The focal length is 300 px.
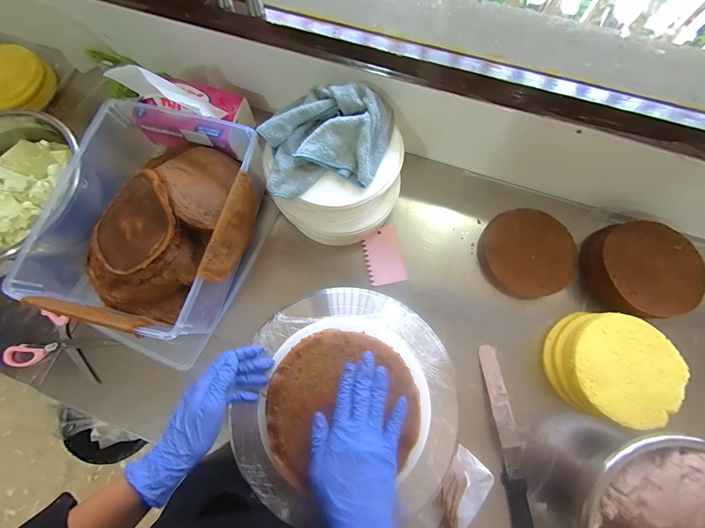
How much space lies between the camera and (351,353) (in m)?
0.366

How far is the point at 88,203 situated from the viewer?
56.0cm

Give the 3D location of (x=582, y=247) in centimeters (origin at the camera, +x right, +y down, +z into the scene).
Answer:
(44.2, -3.2, 56.8)

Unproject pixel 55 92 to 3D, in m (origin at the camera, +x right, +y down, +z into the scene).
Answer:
(-0.687, -0.398, 0.686)

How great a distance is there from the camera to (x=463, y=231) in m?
0.578

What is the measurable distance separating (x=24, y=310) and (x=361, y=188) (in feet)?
2.441

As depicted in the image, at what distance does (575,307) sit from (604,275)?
72 mm

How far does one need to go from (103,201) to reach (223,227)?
328 millimetres

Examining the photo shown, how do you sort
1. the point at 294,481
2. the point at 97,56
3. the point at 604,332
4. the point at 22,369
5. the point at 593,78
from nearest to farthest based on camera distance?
1. the point at 294,481
2. the point at 593,78
3. the point at 604,332
4. the point at 22,369
5. the point at 97,56

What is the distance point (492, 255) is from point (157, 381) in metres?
0.671

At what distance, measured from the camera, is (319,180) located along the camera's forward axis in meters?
0.477

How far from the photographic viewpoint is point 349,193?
0.478m

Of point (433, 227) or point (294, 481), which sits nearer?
point (294, 481)

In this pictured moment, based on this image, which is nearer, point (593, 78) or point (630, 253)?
point (593, 78)

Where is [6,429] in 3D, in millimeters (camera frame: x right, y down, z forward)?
(-1417, 679, 1212)

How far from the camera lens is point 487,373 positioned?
0.508 meters

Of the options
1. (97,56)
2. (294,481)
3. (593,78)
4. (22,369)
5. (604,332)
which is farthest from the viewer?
(97,56)

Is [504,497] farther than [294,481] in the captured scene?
Yes

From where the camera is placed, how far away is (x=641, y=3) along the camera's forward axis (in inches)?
39.60

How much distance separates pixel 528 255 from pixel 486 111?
0.324 metres

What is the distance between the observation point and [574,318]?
50.6 centimetres

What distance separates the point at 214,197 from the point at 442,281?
44.6 cm

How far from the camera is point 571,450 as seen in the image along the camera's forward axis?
47.7 centimetres
